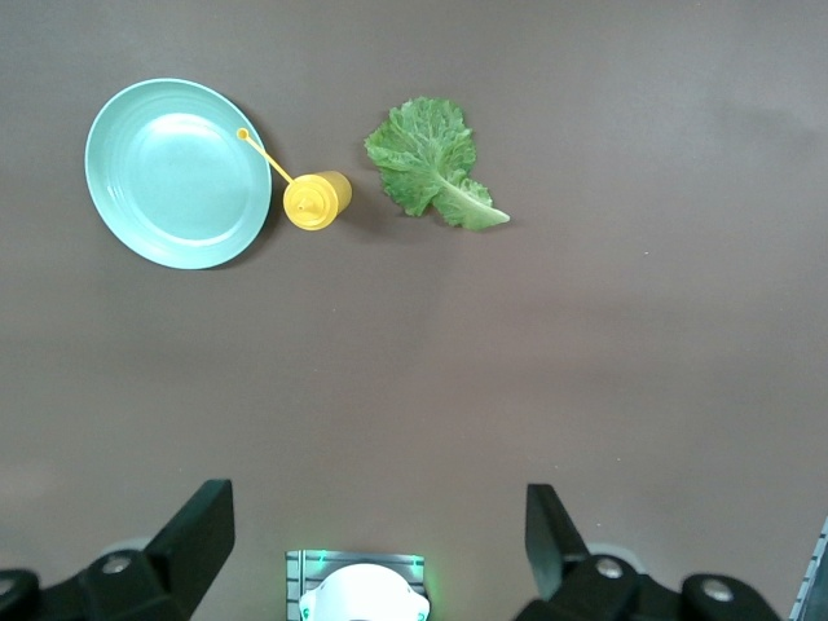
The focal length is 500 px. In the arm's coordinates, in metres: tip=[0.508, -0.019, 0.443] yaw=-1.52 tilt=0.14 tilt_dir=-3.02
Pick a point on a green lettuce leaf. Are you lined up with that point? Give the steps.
Green lettuce leaf: pixel (423, 154)
Spot straight below the gripper: (400, 266)
Offset right in the image ≈ 0.027 m
Offset up in the image ≈ 0.127 m
Image right, in the arm's axes = (cos(yaw), sin(yaw)) = (cos(-1.52), sin(-1.52)) = (0.051, -0.999)
Image up, in the arm's axes = (-sin(yaw), cos(yaw)) = (0.999, 0.051)
Move = offset right * image right + offset up * image up = 0.027 * (0.051, -0.999) + 0.127 * (0.999, 0.051) = (0.128, -0.020) m
New position = tip + move = (0.508, -0.019) + (0.128, -0.020) = (0.636, -0.039) m
Distance to move = sqrt(0.128^2 + (-0.020)^2) = 0.130 m
Lined up (within 0.02 m)? 0.130 >= 0.02, so no
